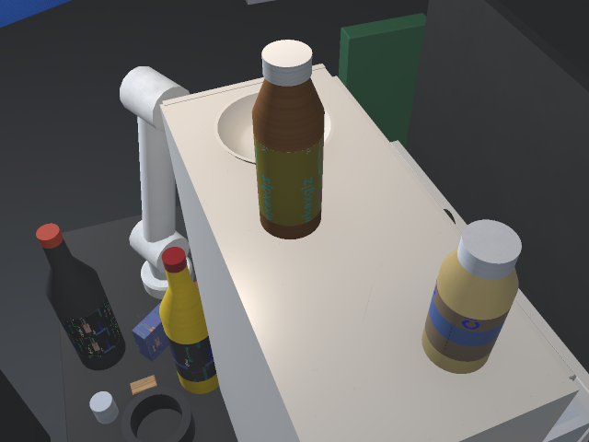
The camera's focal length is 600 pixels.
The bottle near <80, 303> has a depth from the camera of thirty-four inches.
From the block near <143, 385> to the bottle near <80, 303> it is seven inches.
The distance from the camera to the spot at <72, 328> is thirty-five inches.
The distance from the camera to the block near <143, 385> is thirty-seven inches.
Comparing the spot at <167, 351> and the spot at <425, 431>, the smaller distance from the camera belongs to the spot at <425, 431>.
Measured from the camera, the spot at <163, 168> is thirty-six inches away.
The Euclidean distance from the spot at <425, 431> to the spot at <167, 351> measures twenty-nine inches.
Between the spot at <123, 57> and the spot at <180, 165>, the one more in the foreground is the spot at <180, 165>.
